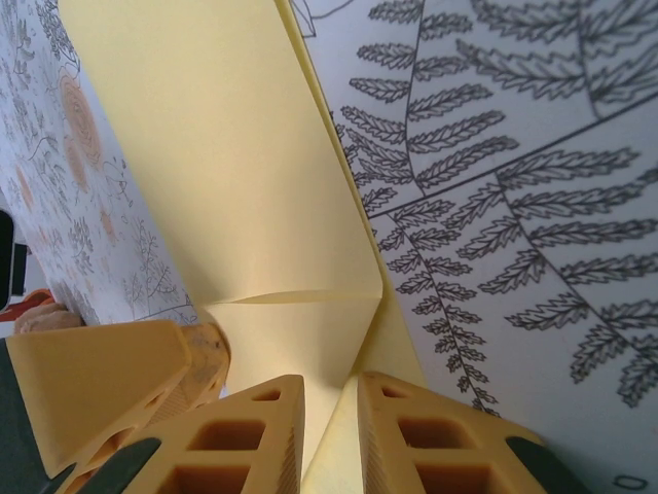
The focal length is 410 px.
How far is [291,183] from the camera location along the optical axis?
0.085 meters

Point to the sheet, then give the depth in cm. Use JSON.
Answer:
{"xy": [236, 175], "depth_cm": 9.9}

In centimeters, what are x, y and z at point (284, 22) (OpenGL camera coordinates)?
(-0.8, 3.9, -7.1)

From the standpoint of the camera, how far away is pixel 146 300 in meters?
0.205

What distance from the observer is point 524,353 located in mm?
60

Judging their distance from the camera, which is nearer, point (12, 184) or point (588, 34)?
point (588, 34)

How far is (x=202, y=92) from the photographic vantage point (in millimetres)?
97

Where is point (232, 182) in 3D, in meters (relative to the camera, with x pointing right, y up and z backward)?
(-0.024, 0.016, -0.101)

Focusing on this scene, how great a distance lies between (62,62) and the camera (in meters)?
0.168

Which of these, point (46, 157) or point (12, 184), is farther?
point (12, 184)

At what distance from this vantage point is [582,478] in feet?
0.199

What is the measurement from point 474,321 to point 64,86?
0.652 feet

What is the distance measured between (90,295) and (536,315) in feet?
1.144

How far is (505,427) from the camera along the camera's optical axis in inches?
2.63

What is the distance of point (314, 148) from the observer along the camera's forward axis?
0.077m

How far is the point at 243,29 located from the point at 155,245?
109 mm

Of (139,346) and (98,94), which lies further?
(98,94)

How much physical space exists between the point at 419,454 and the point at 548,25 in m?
0.059
